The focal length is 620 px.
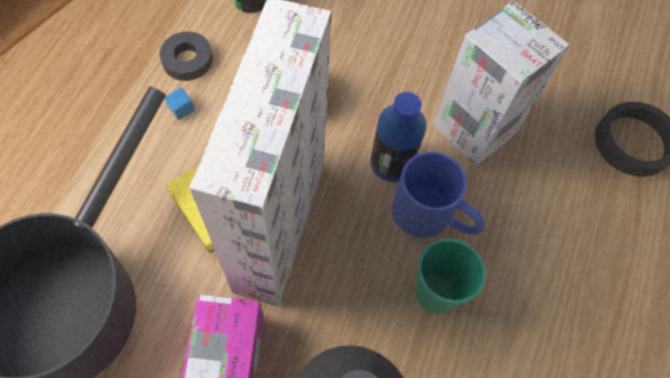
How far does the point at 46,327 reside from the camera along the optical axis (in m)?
0.684

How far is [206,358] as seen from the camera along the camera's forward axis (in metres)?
0.613

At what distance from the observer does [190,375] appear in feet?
1.987

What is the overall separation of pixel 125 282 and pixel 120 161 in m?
0.131

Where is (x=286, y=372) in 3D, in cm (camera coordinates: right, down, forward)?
(-5.4, 19.9, 68.1)

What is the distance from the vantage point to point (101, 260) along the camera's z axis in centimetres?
71.8

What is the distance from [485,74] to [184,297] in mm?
416

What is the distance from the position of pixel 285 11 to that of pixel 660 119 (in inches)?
21.40

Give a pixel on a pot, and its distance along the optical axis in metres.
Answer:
[48, 288], 0.702 metres

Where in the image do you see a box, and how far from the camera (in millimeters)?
[497,80], 652 millimeters

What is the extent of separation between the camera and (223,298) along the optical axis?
63.8 cm

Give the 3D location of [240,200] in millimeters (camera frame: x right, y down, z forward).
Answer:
(-68, 8, 444)

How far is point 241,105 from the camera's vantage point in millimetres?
477

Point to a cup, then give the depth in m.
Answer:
(448,275), 0.722 m

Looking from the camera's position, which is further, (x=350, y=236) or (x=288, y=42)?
(x=350, y=236)

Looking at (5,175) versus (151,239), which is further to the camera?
(5,175)

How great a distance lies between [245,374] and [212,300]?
8.1 cm

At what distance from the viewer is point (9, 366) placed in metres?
0.665

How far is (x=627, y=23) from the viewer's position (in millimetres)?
900

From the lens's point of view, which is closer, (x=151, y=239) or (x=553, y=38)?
(x=553, y=38)
